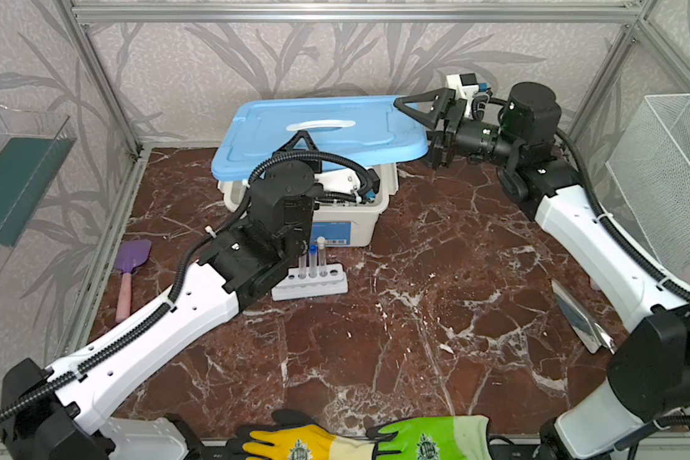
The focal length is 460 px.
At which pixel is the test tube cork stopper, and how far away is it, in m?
(321, 239), 0.862 m
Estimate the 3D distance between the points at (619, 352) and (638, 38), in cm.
77.8
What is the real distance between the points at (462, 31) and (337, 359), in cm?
76.4
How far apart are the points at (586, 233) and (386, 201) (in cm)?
42.3
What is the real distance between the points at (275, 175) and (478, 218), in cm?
72.1
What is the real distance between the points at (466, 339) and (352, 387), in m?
0.246
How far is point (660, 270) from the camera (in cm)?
48.3
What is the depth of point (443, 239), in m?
1.062
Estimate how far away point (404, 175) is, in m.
1.184
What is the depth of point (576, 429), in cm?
62.6
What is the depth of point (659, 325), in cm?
43.5
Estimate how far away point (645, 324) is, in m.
0.442
